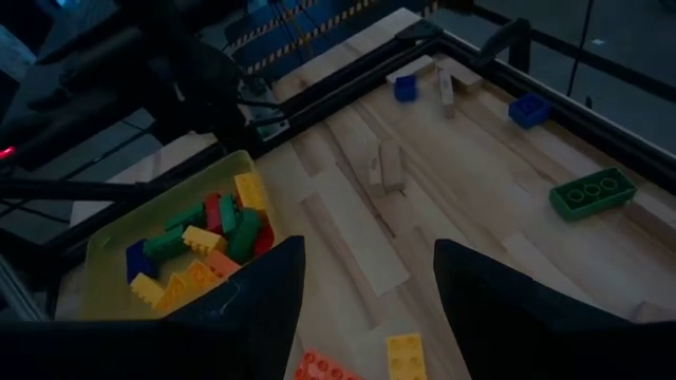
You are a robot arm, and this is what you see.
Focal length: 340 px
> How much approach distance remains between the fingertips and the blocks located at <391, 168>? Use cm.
32.8
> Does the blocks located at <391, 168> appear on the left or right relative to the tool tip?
right
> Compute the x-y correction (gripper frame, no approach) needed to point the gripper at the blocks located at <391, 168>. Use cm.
right: 5.2, down: 7.1
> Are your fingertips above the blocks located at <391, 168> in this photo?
no
